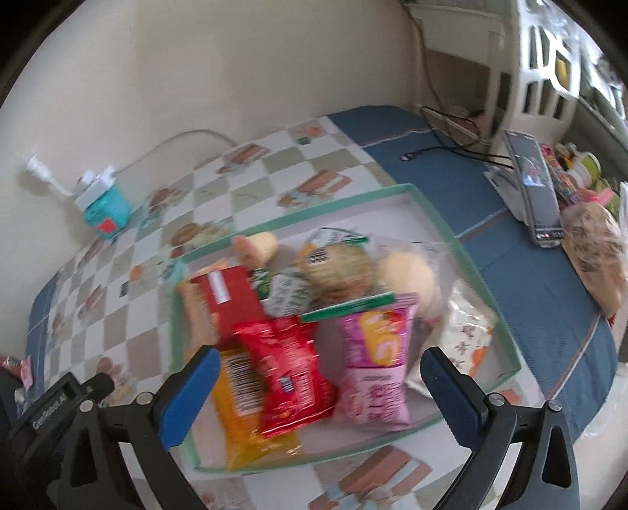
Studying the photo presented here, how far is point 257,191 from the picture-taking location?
1.091 ft

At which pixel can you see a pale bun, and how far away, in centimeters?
(408, 275), 17.5 centimeters

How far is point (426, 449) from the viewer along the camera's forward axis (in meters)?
0.146

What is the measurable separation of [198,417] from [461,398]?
8.84 inches

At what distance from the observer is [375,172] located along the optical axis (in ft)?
1.030

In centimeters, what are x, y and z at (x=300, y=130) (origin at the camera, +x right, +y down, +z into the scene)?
(-3.5, -28.0, 40.2)

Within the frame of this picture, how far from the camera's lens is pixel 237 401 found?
0.149 metres

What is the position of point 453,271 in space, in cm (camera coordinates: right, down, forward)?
(13.7, -0.5, 21.8)

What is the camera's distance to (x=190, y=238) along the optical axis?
30.9cm

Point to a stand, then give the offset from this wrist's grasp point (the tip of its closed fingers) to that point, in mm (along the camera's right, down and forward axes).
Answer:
[510,194], offset (281, -158, 128)

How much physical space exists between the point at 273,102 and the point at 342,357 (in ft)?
1.550

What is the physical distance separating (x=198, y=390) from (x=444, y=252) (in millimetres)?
243

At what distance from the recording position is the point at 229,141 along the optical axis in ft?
1.367

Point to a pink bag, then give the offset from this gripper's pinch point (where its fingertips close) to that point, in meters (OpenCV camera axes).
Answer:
(377, 361), offset (0.037, 0.018, 0.016)

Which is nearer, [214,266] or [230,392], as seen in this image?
[230,392]

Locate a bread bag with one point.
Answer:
(596, 251)

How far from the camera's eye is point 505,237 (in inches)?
9.13

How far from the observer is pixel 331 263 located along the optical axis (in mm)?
184

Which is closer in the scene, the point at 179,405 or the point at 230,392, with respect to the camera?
the point at 179,405

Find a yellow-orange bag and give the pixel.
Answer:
(243, 416)

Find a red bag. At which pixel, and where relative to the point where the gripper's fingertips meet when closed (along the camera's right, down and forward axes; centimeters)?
(286, 373), offset (-2.1, 2.5, 1.5)

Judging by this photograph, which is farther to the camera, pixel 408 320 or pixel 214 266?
pixel 214 266

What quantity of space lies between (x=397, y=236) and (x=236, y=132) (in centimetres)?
38.9
